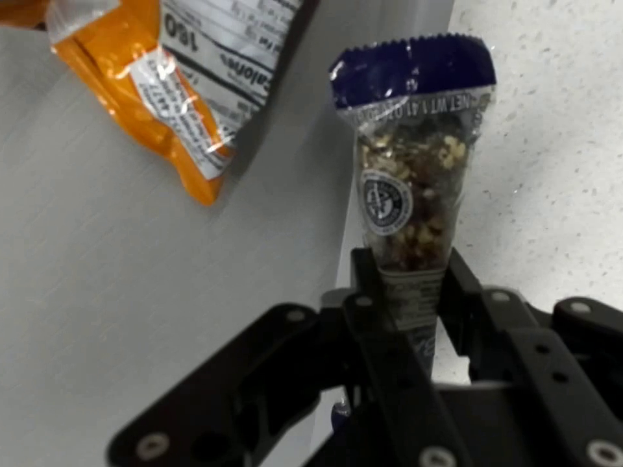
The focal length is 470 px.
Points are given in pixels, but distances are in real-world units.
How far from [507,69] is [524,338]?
0.124 metres

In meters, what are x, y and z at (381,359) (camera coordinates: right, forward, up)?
(0.014, 0.094, -0.025)

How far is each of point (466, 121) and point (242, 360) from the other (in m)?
0.083

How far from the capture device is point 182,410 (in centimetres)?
8.8

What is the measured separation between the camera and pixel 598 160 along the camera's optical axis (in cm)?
20.8

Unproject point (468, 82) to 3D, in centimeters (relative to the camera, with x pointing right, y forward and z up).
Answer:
(4.0, 11.8, 3.8)

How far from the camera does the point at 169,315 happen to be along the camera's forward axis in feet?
0.732

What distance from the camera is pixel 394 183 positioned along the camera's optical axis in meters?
0.132

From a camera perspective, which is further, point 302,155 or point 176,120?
point 302,155

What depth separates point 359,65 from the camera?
121 millimetres

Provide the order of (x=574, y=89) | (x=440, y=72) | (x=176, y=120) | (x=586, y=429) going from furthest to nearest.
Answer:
1. (x=574, y=89)
2. (x=176, y=120)
3. (x=440, y=72)
4. (x=586, y=429)

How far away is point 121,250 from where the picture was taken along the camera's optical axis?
0.661ft

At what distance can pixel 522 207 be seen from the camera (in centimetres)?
21.8

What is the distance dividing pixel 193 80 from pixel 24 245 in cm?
12.3

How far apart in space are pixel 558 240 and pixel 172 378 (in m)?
0.205

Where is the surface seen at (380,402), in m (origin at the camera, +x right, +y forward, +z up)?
(0.012, 0.081, -0.029)

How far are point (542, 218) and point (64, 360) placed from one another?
23.8cm

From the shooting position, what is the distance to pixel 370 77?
0.120 metres

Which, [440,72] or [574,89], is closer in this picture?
[440,72]

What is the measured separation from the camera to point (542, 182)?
0.212 m

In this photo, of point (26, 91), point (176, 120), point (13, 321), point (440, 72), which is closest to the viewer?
point (440, 72)

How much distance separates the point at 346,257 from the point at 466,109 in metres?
0.105

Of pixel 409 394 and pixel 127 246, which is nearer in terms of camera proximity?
pixel 409 394
